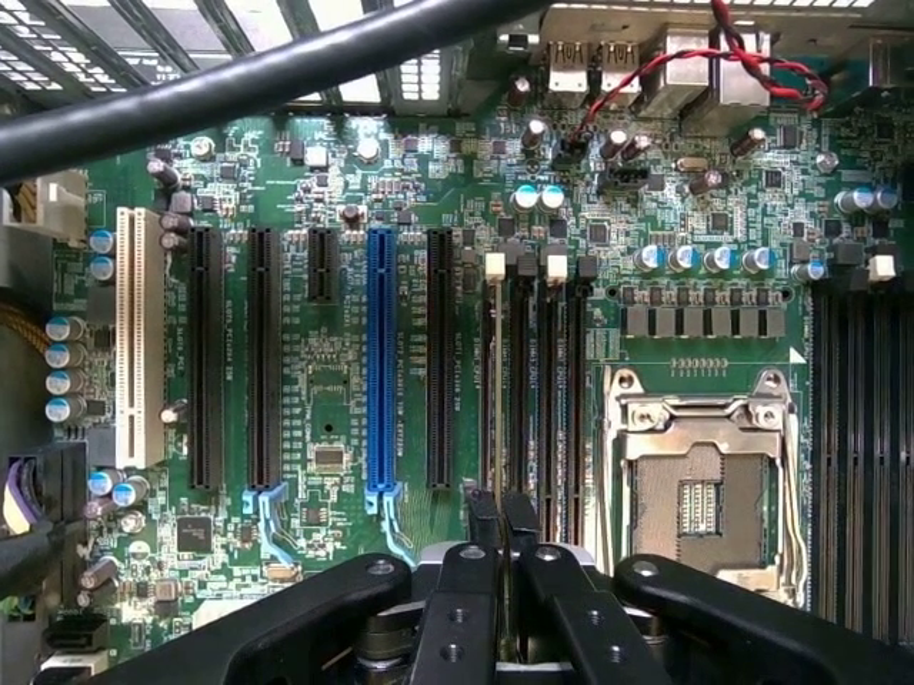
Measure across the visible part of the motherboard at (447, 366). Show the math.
Actual size ≈ 27.3 cm
Endpoints: (53, 397), (811, 339)
Size in the image = √((811 - 53)² + (397 - 339)²) = 760 px
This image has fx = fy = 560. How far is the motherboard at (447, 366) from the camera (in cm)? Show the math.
Distance from the camera = focal length · actual size / size in the image = 560 · 27.3 / 760 = 20.1 cm
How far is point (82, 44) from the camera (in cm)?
15.5
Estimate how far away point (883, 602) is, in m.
0.21
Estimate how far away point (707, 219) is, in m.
0.21
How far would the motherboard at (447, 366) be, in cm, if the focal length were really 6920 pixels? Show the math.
Distance from the camera = focal length · actual size / size in the image = 6920 · 27.3 / 760 = 248.6 cm
